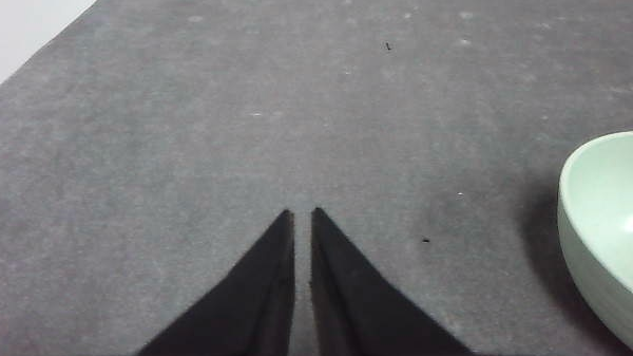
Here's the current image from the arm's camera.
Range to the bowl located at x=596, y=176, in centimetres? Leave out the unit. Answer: 25.2
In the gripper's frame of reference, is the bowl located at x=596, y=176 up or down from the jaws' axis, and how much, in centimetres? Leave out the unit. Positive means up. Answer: -5.1
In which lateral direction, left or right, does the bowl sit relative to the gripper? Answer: right
